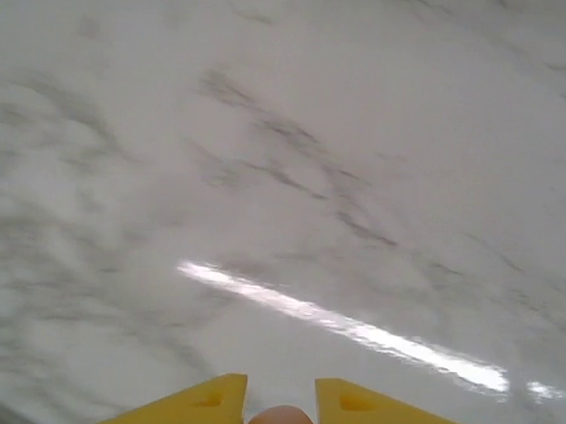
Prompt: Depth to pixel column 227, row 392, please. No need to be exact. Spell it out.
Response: Eight centimetres.

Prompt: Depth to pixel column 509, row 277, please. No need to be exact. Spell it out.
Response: Twenty-two centimetres.

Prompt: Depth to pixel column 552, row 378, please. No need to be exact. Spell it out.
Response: Twenty-two centimetres.

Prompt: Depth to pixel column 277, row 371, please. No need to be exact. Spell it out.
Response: Twenty-seven centimetres.

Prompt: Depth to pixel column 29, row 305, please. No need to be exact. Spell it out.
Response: Thirty-three centimetres.

